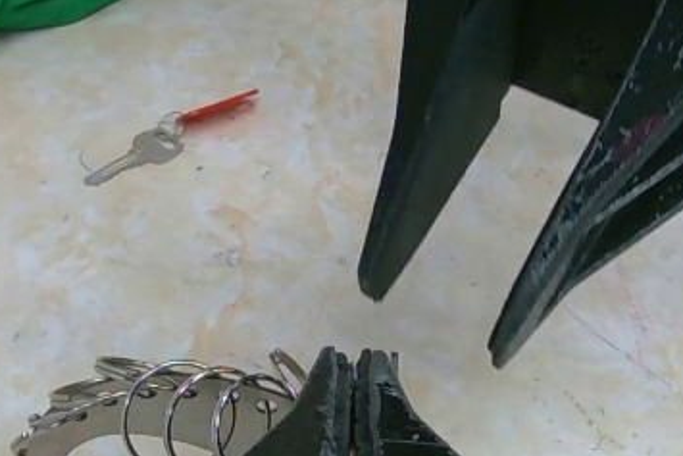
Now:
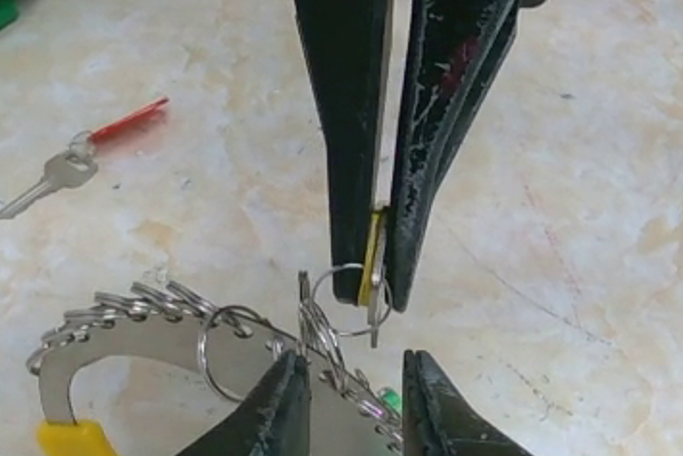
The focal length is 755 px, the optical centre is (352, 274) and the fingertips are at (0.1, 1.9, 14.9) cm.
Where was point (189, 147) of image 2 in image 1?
[273, 139]
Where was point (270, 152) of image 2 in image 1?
[350, 154]
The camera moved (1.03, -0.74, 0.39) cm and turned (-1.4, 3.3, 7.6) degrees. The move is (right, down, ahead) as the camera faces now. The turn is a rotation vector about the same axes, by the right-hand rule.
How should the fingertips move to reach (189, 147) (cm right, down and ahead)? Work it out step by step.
Same point in image 1: (273, 139)
Lens distortion: small
Corrected for the turn = (273, 139) rotated by (1.4, -3.3, -7.6) degrees = (210, 133)
Disparity in x = 210 - 189 = 21 px
Pixels from centre = 210 - 352 = -142 px
Depth = (focal length * move right - pixels from centre * move ahead) / disparity = (755 * 1.03 - (-142) * 0.39) / 21 = (777.65 - (-55.38)) / 21 = 833.03 / 21 = 39.7 cm
Right of the camera = (x - centre x) * depth / focal length = (189 - 352) * 39.7 / 755 = -8.6 cm
Down from the camera = (y - centre y) * depth / focal length = (147 - 274) * 39.7 / 755 = -6.7 cm
From the fingertips = (right, down, depth) - fingertips = (-8.6, -6.7, 39.7) - (0.1, 1.9, 14.9) = (-8.7, -8.6, 24.8) cm
Would the fingertips close on that exact spot? no
